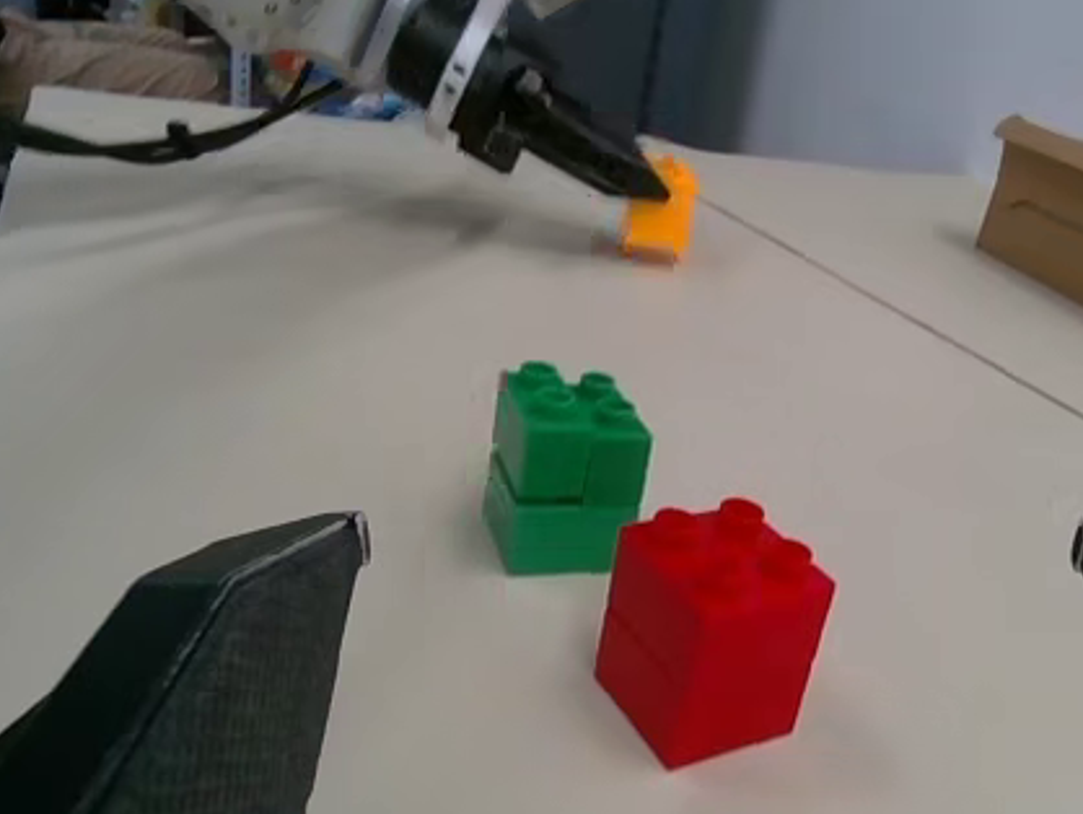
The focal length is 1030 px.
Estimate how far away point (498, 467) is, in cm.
25.1
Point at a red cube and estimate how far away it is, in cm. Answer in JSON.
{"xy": [716, 613], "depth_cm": 18.1}
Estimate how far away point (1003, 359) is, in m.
0.470
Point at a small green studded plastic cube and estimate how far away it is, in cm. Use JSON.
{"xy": [573, 444], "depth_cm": 23.3}
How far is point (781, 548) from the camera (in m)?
0.198
